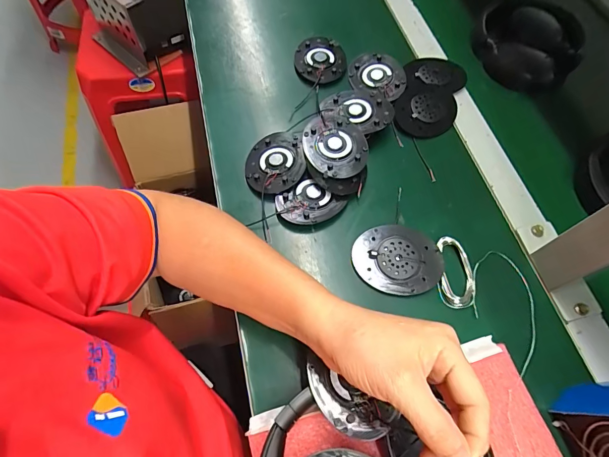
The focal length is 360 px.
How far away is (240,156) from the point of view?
0.41m

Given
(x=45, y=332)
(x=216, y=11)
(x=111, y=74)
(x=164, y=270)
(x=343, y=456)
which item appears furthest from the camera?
(x=111, y=74)

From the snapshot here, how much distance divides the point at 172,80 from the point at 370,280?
2.444 ft

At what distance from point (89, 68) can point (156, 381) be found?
83.3 cm

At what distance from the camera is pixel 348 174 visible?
384 mm

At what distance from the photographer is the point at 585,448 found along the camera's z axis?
27.7 centimetres

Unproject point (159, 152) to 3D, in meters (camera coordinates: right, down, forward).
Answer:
(-0.361, -0.190, 0.890)

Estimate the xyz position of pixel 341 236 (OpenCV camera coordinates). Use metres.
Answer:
(0.038, 0.008, 0.367)

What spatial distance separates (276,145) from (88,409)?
299 mm

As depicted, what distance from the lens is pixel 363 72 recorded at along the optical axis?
46.4 centimetres

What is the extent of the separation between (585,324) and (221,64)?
0.50 m

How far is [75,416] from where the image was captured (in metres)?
0.21

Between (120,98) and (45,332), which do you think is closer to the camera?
(45,332)

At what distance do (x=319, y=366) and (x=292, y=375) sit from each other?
3.9 cm

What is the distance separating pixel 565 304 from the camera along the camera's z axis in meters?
0.34

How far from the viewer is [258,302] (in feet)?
0.92

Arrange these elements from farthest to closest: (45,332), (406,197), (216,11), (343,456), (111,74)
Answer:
(111,74) > (216,11) > (406,197) > (343,456) > (45,332)

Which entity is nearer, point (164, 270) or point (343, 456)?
point (343, 456)

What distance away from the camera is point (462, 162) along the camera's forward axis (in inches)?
16.34

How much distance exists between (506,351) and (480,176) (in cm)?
19.2

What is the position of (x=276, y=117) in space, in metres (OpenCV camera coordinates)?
(-0.034, -0.136, 0.438)

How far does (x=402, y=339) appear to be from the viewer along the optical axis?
0.22 meters

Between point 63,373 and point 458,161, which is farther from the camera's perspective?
point 458,161
